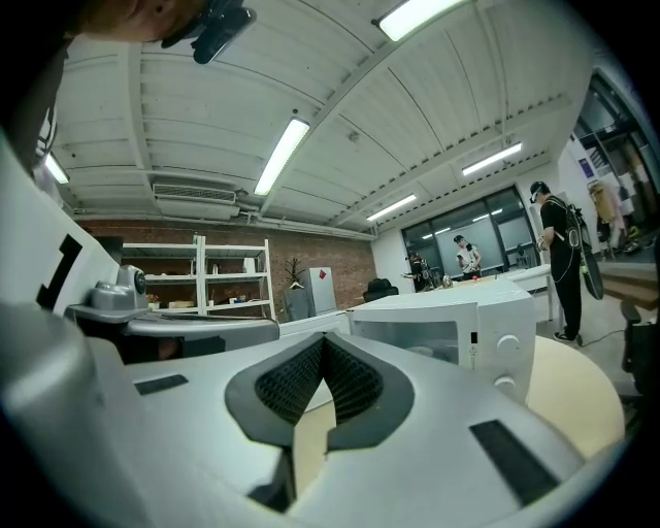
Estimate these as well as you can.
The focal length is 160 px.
Depth estimate for the microwave at (453, 330), please. 0.43m.
Tell me how far into the scene the surface at (455, 219) sits, measured from the camera. 3.41m.
Work out how far the surface at (239, 274) is from the camera's viewpoint. 2.11m.
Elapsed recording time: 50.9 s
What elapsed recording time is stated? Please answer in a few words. 50.9 seconds
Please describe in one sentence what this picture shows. A wide-angle view past a gripper's dark, textured jaws shows a white appliance on a round table in a large indoor workspace, with shelving and several people in the background.
Tell me which of the surface at (219, 240) and the surface at (208, 296) is more distant from the lens. The surface at (219, 240).
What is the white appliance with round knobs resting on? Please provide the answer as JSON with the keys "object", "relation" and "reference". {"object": "white appliance with round knobs", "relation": "on", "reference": "pale round table"}
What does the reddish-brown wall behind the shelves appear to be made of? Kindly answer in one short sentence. The wall appears to be made of brick.
